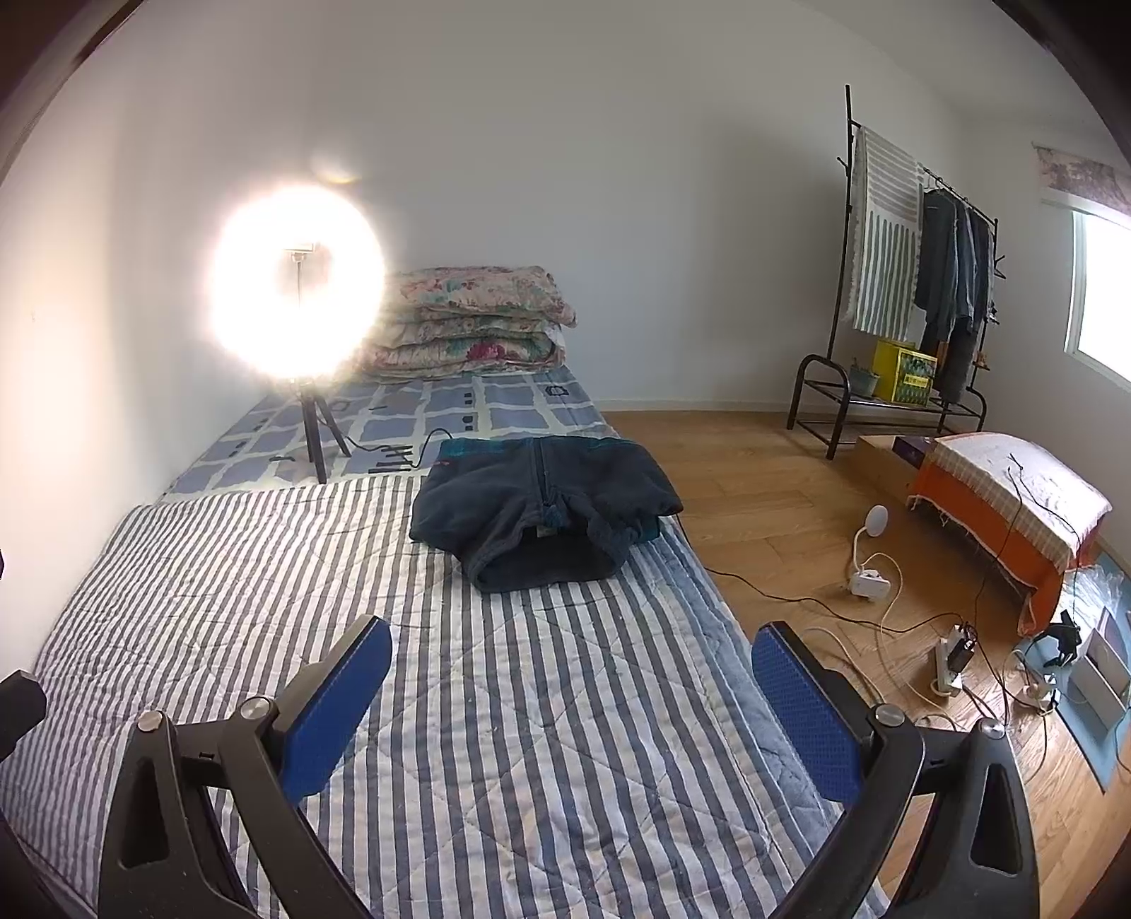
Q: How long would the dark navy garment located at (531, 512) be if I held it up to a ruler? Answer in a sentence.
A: In real life, the dark navy garment located at (531, 512) is about 32.4 cm long.
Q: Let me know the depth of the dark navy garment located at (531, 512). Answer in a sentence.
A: Along the camera's viewing axis, the dark navy garment located at (531, 512) is 51.1 cm out.
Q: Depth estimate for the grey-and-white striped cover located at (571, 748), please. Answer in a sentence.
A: The image puts the grey-and-white striped cover located at (571, 748) at a depth of 32.5 cm.
